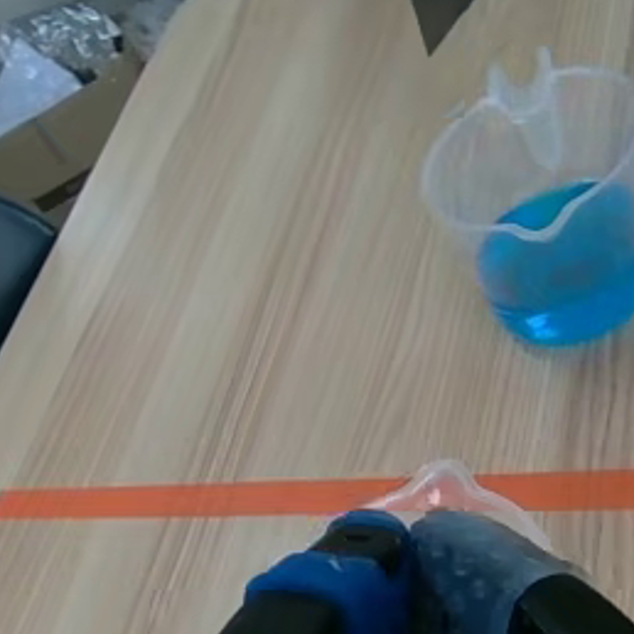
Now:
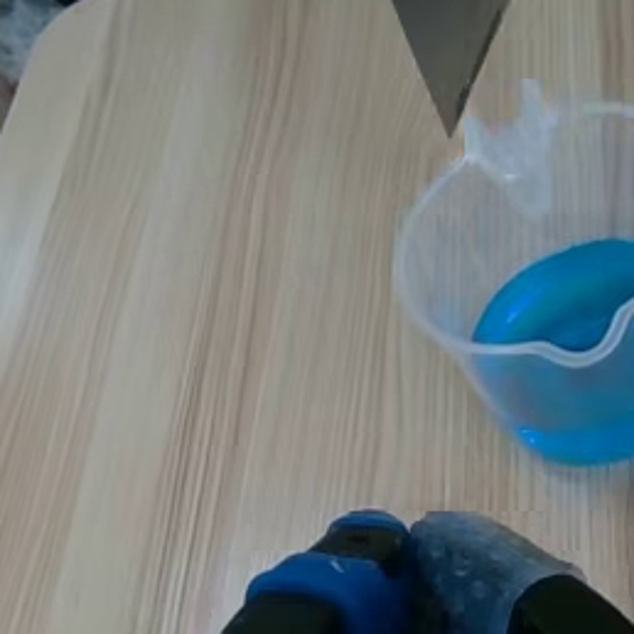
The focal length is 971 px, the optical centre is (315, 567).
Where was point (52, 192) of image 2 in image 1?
[174, 130]
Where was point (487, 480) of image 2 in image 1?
[478, 356]
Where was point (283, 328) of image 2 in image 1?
[344, 242]
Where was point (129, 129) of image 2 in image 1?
[244, 84]
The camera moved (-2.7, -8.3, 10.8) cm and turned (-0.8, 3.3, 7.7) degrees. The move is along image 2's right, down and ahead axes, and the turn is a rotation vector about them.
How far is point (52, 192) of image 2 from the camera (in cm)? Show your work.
In image 1: (174, 130)
Lens distortion: small
Without the rotation = (174, 130) rotated by (0.8, -3.3, -7.7) degrees = (56, 135)
Parallax in y = 135 - 192 = -57 px
Pixels from centre = 135 - 567 = -432 px
Depth = (focal length * move down - pixels from centre * move ahead) / parallax = (971 * (-8.3) - (-432) * 10.8) / (-57) = (-8059.3 - (-4665.6)) / (-57) = -3393.7 / (-57) = 59.5 cm
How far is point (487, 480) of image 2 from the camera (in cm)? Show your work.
In image 1: (478, 356)
Lens distortion: small
Without the rotation = (478, 356) rotated by (0.8, -3.3, -7.7) degrees = (391, 327)
Parallax in y = 327 - 480 = -153 px
Pixels from centre = 327 - 567 = -240 px
Depth = (focal length * move down - pixels from centre * move ahead) / parallax = (971 * (-8.3) - (-240) * 10.8) / (-153) = (-8059.3 - (-2592)) / (-153) = -5467.3 / (-153) = 35.7 cm
